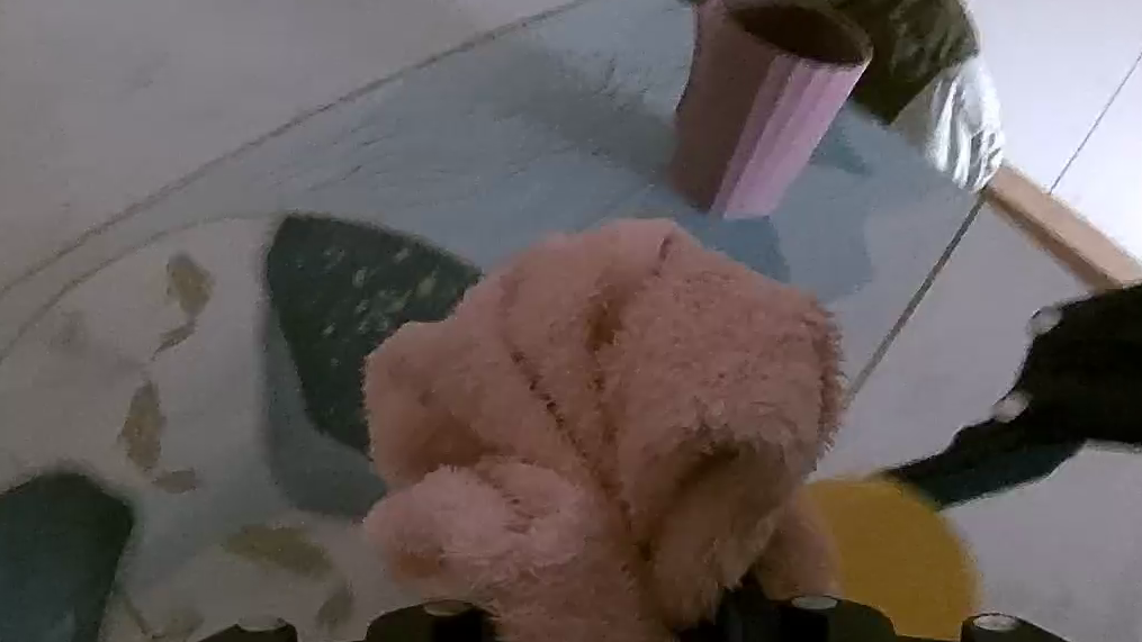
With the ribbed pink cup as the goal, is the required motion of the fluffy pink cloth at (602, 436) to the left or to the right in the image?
right
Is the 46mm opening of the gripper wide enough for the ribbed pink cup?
No
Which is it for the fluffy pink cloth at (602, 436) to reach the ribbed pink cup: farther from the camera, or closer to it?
farther
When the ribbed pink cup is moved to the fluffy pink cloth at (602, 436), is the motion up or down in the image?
down
